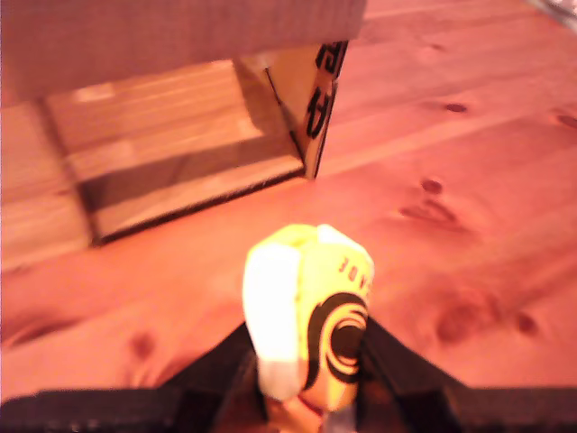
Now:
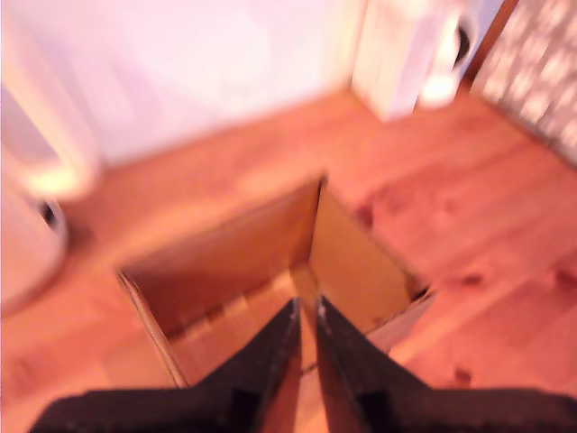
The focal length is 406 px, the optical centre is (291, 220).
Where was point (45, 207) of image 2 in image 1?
out of view
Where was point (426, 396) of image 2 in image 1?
on the gripper
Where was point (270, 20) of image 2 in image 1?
out of view
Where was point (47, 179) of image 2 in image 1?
out of view
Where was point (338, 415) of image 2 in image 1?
on the gripper
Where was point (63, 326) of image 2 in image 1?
out of view
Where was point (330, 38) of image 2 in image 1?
out of view
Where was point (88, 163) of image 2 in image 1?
out of view
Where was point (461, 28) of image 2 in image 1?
out of view
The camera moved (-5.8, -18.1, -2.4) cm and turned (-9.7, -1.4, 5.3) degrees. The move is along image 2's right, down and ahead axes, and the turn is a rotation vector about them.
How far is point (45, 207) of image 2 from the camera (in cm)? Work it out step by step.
Same point in image 1: out of view, so can't triangulate
Depth by eye ~ 38.5 cm
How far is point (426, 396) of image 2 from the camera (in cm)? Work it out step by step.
Same point in image 1: it moves with the camera, so can't triangulate
Depth by eye ~ 5.4 cm
